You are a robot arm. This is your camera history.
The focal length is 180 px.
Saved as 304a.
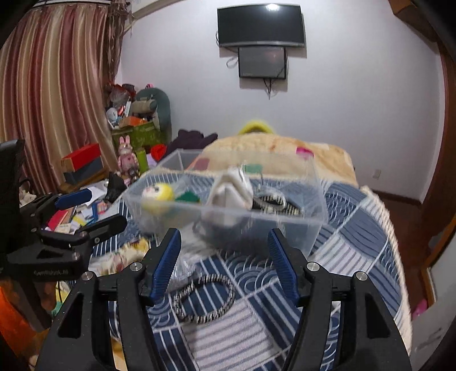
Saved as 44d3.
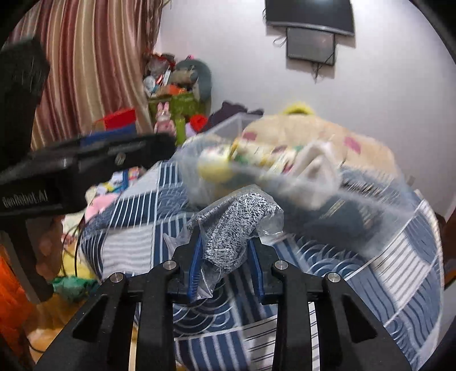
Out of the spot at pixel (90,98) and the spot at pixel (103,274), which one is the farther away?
The spot at pixel (90,98)

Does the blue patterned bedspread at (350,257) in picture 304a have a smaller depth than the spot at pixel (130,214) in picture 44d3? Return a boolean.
True

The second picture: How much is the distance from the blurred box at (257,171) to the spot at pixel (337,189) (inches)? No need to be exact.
3 in

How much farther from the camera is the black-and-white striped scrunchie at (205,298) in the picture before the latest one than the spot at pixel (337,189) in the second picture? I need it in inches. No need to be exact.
2 in

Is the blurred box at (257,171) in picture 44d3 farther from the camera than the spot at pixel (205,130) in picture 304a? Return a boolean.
False

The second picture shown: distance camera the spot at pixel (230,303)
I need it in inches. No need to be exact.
5 in

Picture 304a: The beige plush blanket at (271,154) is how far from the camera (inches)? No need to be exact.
11 in

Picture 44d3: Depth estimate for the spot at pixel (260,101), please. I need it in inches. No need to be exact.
57 in

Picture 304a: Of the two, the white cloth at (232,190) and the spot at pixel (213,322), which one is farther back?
The white cloth at (232,190)

